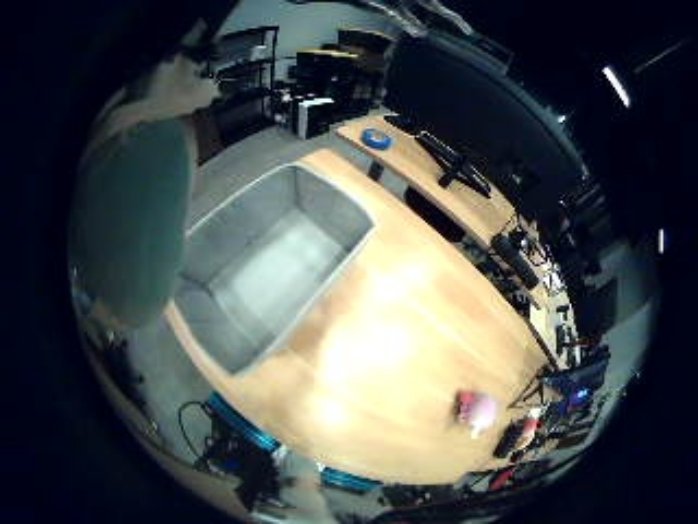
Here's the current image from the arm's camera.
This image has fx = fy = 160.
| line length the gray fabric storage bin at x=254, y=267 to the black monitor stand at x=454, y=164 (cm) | 70 |
